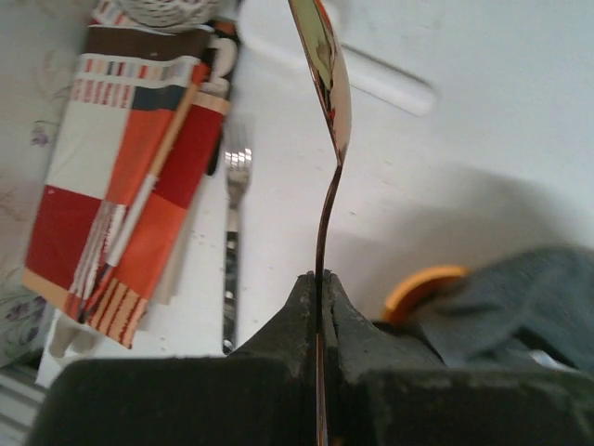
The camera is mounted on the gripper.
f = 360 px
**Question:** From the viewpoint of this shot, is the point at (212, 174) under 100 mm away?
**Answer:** no

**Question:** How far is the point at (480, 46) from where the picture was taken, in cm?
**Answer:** 30.5 cm

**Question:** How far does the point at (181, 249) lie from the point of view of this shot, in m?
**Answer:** 0.350 m

